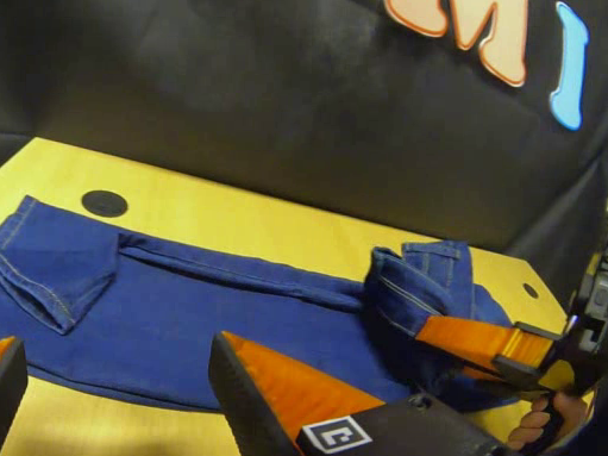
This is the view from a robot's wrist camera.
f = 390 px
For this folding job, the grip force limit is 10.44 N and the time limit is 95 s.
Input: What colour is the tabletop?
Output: Yellow
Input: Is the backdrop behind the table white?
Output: No, it's black
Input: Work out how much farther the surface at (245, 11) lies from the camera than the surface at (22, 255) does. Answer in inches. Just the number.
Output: 5.1
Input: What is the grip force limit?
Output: The grip force limit is 10.44 N.
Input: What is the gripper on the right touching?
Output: Denim fabric
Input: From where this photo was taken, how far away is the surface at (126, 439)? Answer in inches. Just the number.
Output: 8.1
